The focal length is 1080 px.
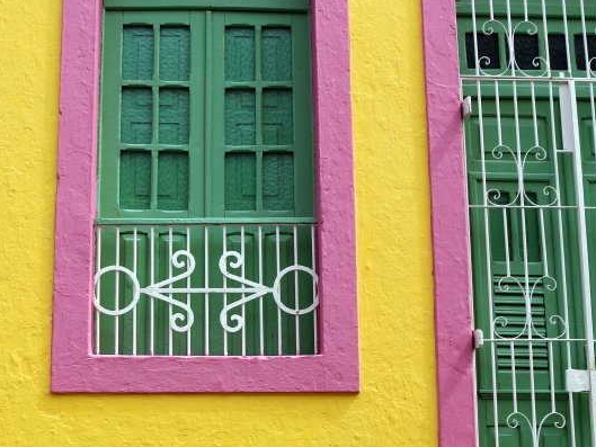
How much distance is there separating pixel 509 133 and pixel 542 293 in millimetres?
773

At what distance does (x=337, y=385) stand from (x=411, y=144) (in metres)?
1.16

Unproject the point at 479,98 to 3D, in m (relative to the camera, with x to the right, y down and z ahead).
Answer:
(0.86, -0.60, 5.20)

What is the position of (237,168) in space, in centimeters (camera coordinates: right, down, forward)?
(-29, -26, 511)

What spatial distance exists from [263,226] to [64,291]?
3.12ft

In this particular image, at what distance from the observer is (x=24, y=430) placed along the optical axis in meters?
4.58

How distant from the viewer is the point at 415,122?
16.4 feet

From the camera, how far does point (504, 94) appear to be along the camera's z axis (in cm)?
521

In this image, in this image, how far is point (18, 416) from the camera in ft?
15.1

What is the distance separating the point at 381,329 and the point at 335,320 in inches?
8.3

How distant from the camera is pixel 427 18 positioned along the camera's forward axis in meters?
5.10

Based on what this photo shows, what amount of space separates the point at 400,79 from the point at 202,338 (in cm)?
151

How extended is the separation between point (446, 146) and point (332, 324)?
0.97 meters

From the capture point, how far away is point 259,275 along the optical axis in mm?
4951

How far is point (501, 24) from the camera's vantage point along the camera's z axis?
17.4 feet

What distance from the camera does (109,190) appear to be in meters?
5.01

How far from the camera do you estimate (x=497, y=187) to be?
5.12 metres

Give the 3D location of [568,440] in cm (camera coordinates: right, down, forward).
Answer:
(121, 97, 492)
